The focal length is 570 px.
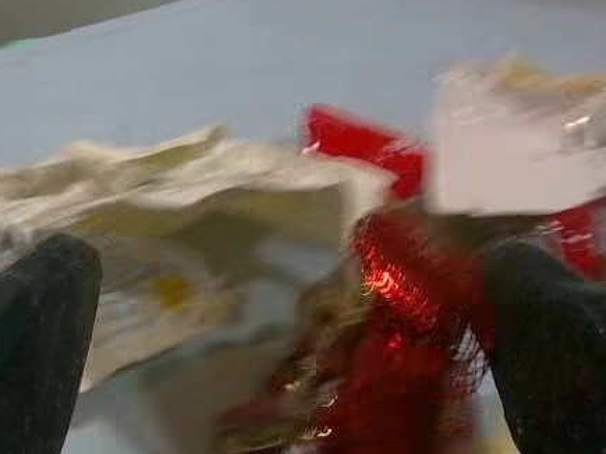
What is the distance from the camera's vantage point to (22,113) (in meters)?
0.28

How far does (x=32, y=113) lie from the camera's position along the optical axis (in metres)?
0.28

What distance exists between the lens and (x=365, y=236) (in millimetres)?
107

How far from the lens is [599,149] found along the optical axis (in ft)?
0.76

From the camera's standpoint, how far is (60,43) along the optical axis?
378 millimetres

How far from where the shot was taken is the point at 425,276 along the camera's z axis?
0.10 metres

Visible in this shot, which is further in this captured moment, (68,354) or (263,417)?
(263,417)

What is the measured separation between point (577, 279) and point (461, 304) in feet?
0.06

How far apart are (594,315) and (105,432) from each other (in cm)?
11.6

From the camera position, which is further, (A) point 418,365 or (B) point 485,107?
(B) point 485,107

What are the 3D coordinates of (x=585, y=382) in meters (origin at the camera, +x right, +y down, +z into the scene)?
(0.033, 0.018, 0.070)

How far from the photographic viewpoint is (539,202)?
0.19 meters

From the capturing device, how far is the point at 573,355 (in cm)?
7.2

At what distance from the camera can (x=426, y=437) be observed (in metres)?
0.11

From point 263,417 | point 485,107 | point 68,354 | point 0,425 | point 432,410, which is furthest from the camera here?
point 485,107

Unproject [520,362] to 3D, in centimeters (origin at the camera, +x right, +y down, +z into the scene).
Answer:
(3.1, 2.0, 8.5)

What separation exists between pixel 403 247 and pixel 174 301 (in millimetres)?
71

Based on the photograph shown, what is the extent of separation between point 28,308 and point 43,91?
0.920ft

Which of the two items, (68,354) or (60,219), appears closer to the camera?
(68,354)

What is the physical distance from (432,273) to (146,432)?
0.09m

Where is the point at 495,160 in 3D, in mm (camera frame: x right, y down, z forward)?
(70, -24, 215)

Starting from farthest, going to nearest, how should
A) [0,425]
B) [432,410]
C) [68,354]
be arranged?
[432,410]
[68,354]
[0,425]

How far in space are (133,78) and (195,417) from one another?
0.25 meters
